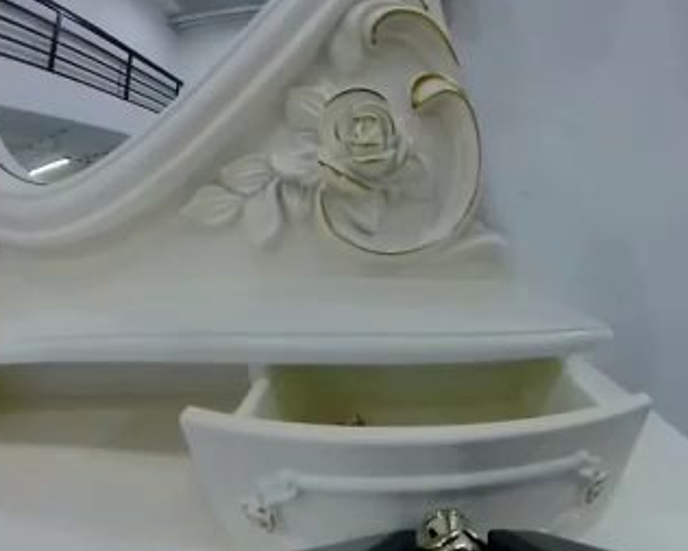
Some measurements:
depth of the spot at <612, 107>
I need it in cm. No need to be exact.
25 centimeters
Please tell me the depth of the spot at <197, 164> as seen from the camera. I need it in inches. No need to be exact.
10 inches
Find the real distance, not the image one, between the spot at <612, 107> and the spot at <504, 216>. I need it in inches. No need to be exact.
7 inches
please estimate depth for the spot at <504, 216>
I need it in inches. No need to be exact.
11 inches
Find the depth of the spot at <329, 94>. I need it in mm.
235 millimeters
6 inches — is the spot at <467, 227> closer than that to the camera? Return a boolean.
false
